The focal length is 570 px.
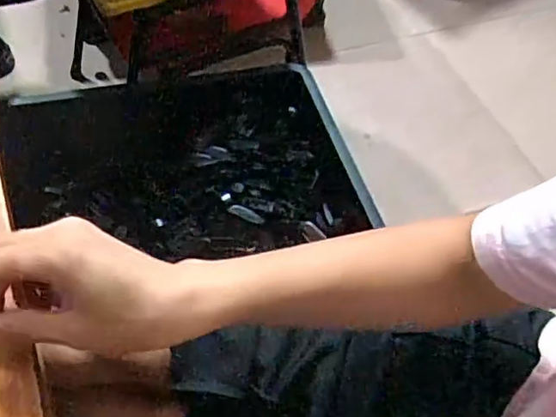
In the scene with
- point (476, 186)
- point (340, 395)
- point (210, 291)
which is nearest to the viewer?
point (210, 291)

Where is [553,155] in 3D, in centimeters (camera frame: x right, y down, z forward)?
(61.1, -11.7, 145.6)

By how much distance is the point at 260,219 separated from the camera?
2.648ft

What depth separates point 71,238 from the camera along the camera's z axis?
271mm

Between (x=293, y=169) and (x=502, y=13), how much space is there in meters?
1.007

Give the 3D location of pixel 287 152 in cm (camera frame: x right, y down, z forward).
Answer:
(0.8, -8.2, 86.3)

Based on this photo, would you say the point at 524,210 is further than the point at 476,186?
No

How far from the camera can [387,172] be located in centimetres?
129.4

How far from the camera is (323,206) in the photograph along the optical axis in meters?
0.829

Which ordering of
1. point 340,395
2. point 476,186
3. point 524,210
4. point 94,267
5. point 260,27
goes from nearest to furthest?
point 94,267
point 524,210
point 340,395
point 260,27
point 476,186

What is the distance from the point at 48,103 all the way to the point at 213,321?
63.4 cm

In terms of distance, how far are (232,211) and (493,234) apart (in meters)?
0.489

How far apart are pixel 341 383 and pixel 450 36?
1239mm

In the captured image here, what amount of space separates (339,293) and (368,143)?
3.109ft

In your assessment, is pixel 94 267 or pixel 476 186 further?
pixel 476 186

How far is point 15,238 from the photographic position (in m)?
0.278

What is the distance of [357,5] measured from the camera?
1.537 meters

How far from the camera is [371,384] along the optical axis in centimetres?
44.1

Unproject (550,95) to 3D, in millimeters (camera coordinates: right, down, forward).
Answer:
(617, -261, 1492)

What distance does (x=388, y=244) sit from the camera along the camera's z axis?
1.212ft

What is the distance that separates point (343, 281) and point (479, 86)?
1238 millimetres

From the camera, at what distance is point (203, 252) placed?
0.791 meters
